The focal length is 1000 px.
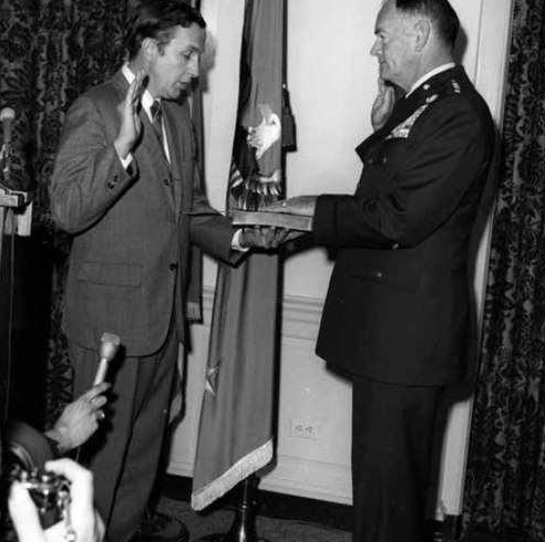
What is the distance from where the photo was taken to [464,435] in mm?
3677

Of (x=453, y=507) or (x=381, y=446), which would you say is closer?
(x=381, y=446)

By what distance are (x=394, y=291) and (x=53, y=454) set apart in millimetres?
1284

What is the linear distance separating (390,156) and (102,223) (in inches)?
33.5

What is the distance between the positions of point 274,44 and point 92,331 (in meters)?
1.23

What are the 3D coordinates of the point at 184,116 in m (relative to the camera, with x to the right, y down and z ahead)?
(-0.28, -0.50, 3.21)

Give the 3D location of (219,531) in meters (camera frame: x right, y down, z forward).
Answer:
(-0.20, 0.97, 3.68)

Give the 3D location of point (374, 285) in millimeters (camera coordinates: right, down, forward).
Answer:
(277, 40, 2689)

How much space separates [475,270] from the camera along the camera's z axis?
11.8 feet

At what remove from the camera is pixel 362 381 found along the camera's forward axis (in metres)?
2.72

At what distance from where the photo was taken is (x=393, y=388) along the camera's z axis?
2659mm

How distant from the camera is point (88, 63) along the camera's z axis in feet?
12.8

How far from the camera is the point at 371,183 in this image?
2.76 metres

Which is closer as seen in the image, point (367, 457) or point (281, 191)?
point (367, 457)

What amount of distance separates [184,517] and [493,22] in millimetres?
2152

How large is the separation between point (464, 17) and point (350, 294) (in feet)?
4.38

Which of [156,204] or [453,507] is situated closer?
[156,204]

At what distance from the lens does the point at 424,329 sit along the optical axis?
104 inches

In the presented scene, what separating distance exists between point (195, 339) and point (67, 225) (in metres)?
1.27

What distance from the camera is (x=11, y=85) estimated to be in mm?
3985

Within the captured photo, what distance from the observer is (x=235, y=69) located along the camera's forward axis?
3852 mm
